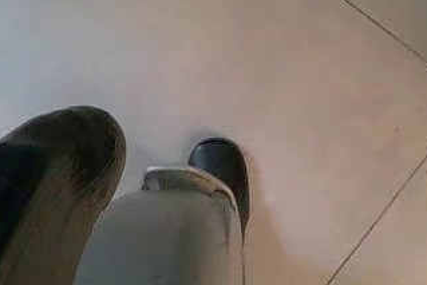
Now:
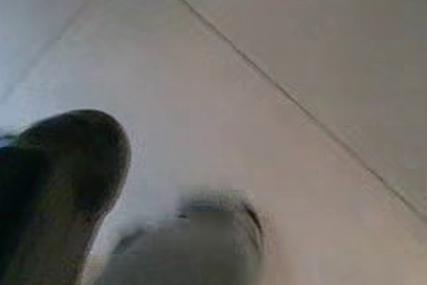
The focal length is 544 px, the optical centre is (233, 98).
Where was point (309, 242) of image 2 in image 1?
[282, 72]
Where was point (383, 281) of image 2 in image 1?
[360, 105]
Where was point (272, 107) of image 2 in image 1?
out of view
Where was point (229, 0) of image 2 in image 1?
out of view
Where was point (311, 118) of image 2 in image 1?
out of view
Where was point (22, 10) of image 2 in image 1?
out of view
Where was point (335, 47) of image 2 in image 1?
out of view
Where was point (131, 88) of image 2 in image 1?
out of view
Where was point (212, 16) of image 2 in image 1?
out of view
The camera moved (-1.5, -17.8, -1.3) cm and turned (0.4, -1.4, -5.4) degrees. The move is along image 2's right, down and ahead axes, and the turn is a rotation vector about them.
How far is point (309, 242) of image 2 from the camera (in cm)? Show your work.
Same point in image 1: (282, 72)
Lens distortion: small
Without the rotation = (282, 72) rotated by (-0.4, 1.4, 5.4) degrees = (297, 81)
Shift in y = 81 − 242 = -161 px
Pixels from centre = 81 − 98 = -17 px
Depth = (focal length × move down − pixels from centre × move ahead) / shift = (544 × (-17.8) − (-17) × (-1.3)) / (-161) = (-9683.2 − 22.1) / (-161) = -9705.3 / (-161) = 60.3 cm
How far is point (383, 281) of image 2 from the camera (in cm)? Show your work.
Same point in image 1: (360, 105)
Lens distortion: small
Without the rotation = (360, 105) rotated by (-0.4, 1.4, 5.4) degrees = (373, 121)
Shift in y = 121 − 281 = -160 px
Pixels from centre = 121 − 98 = 23 px
Depth = (focal length × move down − pixels from centre × move ahead) / shift = (544 × (-17.8) − 23 × (-1.3)) / (-160) = (-9683.2 − (-29.9)) / (-160) = -9653.3 / (-160) = 60.3 cm
